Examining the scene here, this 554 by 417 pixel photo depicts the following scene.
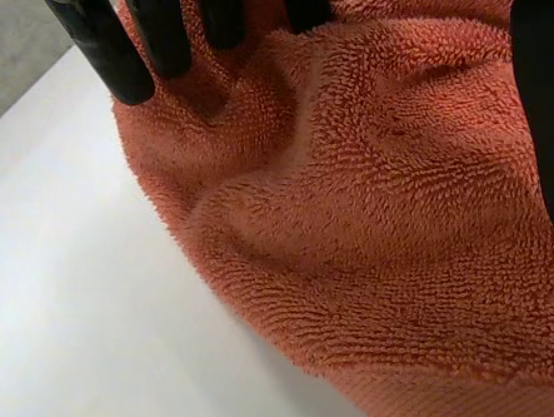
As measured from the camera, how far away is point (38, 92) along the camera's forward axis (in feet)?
1.679

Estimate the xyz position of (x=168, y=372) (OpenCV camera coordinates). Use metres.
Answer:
(-0.039, 0.058, 0.178)

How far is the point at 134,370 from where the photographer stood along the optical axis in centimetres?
18.8

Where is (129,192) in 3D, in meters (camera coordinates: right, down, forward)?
(-0.080, -0.009, 0.272)

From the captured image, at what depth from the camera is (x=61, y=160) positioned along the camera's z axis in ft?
1.164

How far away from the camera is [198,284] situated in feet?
0.644

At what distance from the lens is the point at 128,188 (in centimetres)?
27.4

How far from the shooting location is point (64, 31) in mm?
536

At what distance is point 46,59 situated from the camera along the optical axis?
0.538 meters

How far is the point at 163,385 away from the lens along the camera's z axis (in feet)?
0.577

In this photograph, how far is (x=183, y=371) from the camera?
0.174m
